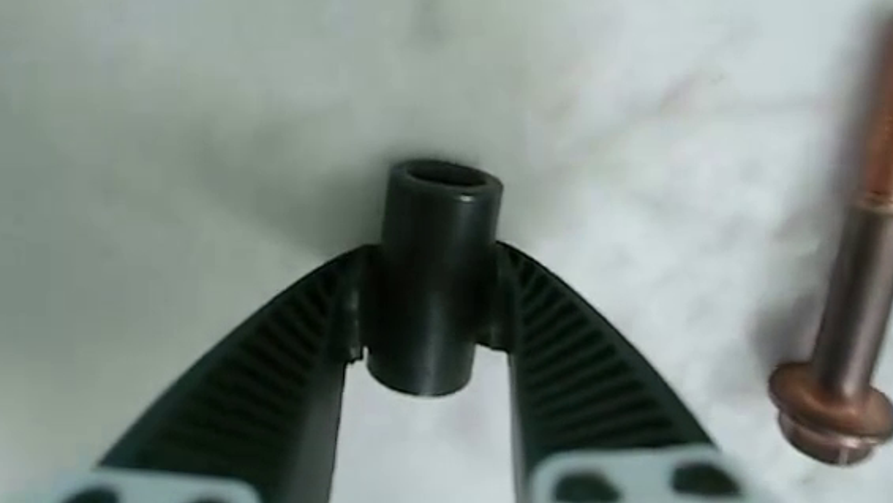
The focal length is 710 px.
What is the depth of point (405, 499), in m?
0.144
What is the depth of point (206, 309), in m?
0.129
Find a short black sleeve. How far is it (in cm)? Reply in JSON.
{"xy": [443, 198], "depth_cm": 10.7}
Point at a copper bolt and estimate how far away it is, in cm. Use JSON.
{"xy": [868, 244], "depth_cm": 11.2}
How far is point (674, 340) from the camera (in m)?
0.127
